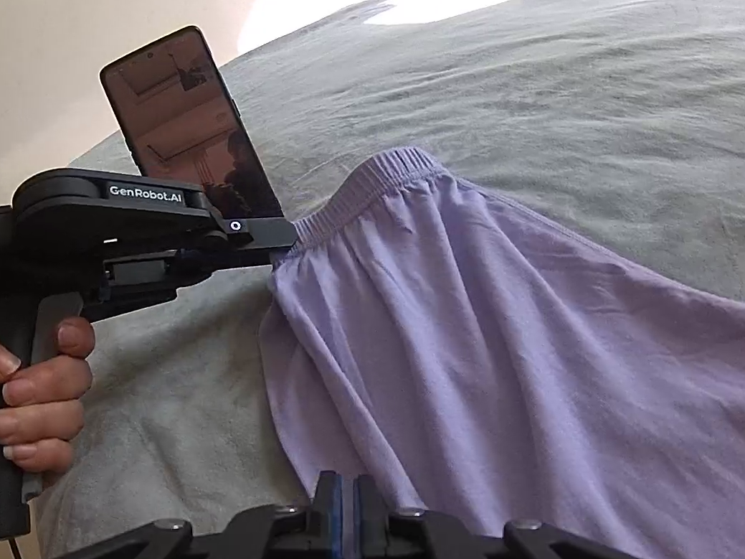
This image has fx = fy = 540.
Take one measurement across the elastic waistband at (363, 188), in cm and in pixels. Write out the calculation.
Physical size ≈ 8.4 cm
Opposite edges: (295, 228), (426, 152)
Apparent size = √((426 − 295)² + (228 − 152)²) = 151 px
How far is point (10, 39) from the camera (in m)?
1.011
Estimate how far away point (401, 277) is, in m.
0.236
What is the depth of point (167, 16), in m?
1.200
